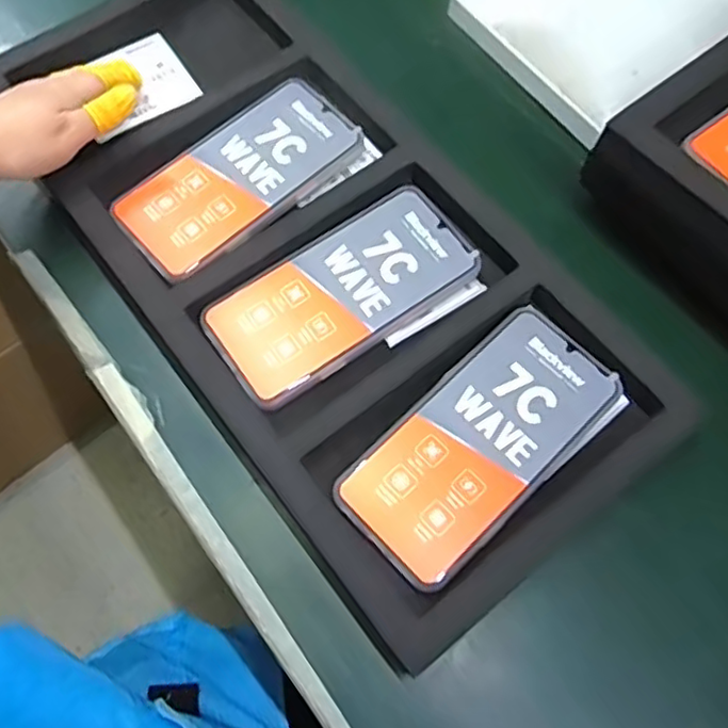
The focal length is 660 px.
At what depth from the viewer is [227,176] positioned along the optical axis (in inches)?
17.13

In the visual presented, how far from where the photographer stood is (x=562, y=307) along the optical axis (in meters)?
0.397

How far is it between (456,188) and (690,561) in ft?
0.894

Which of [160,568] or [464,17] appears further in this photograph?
[160,568]

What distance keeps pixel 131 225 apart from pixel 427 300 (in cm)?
19.7

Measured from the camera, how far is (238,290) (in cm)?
40.3

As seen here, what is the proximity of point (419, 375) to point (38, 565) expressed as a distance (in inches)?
35.59

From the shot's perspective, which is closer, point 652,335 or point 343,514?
point 343,514

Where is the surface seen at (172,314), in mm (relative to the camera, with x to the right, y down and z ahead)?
(-115, -29, 391)

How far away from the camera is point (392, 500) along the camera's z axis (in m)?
0.356

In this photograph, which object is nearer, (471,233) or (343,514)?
(343,514)

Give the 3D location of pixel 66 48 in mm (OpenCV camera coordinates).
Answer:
(-214, -228, 469)

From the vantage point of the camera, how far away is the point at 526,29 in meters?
0.497

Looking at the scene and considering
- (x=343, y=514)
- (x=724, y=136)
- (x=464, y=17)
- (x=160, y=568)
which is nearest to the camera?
(x=343, y=514)

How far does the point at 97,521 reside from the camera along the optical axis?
3.481ft

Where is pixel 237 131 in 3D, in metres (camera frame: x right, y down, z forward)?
(-0.087, -0.159, 0.449)

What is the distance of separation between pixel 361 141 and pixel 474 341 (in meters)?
0.165

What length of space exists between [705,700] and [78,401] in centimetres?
117.2

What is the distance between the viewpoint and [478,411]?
1.232 feet

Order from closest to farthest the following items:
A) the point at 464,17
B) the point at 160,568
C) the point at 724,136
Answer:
the point at 724,136, the point at 464,17, the point at 160,568

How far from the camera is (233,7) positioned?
50.5 cm

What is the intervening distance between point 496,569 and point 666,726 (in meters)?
0.131

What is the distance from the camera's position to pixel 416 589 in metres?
0.339
